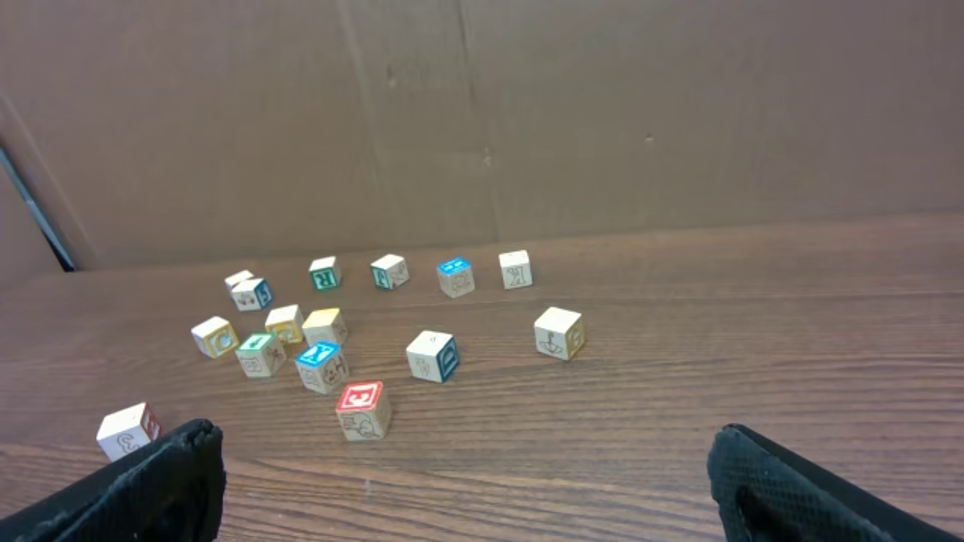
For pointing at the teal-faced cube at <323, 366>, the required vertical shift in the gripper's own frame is down.
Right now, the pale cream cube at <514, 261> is 43 cm from the gripper tips.
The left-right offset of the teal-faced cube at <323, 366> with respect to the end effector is 13 cm to the left.
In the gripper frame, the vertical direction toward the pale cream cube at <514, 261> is down.
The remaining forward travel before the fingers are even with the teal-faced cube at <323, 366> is 27 cm.
